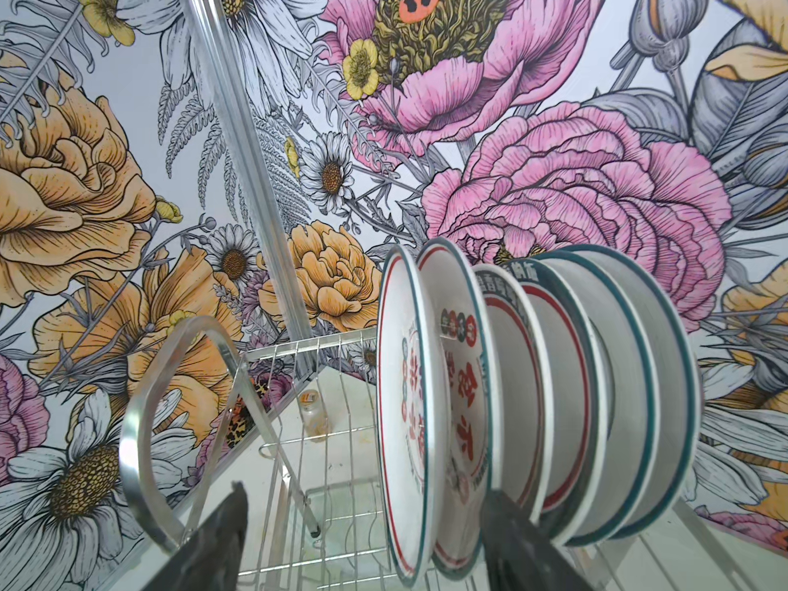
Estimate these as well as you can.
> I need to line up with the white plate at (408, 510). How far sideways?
In the left-right direction, the white plate at (408, 510) is displaced from the claw by 2.9 centimeters to the right.
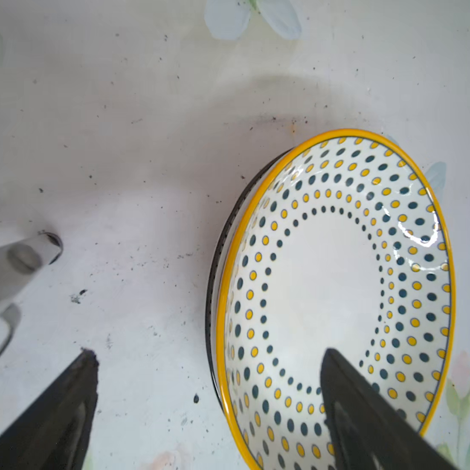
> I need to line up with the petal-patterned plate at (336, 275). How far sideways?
In the left-right direction, the petal-patterned plate at (336, 275) is displaced from the claw by 10.0 centimeters to the right.
